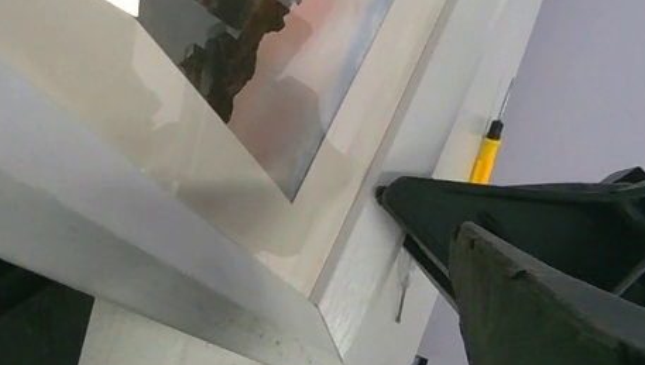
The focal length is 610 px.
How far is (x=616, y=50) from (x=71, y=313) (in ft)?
2.501

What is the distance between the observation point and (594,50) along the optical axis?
754 mm

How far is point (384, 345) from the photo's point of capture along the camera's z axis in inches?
21.64

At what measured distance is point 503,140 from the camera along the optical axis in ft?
2.575

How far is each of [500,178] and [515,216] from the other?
1.879 feet

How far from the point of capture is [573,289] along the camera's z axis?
0.103m

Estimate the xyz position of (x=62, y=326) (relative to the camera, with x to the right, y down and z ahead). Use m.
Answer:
(-0.054, 0.030, 0.124)

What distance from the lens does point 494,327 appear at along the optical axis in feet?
0.381

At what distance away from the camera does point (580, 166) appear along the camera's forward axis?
2.465ft

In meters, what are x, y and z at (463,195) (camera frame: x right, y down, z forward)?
(0.053, 0.005, 0.234)

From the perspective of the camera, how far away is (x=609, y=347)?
0.077m

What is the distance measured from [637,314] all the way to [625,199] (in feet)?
0.477

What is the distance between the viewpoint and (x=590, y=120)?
2.462 feet

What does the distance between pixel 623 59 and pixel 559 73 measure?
0.235 ft

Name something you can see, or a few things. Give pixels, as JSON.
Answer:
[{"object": "glass", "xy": [120, 99]}]
